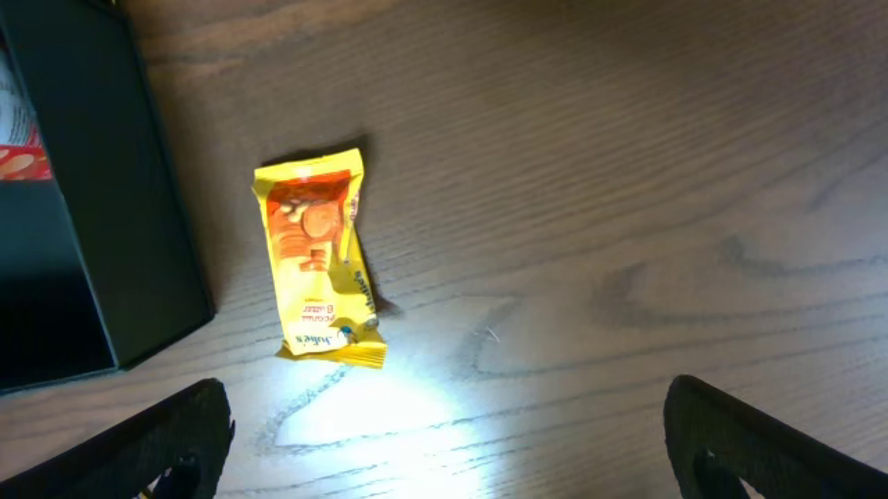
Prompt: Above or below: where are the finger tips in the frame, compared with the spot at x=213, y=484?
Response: above

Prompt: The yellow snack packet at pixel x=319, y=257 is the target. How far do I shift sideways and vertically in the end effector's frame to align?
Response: 6.4 centimeters left; 3.2 centimeters down

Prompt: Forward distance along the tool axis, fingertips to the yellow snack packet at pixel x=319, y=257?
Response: about 14.1 centimeters

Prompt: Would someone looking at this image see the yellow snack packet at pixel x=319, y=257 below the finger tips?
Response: no

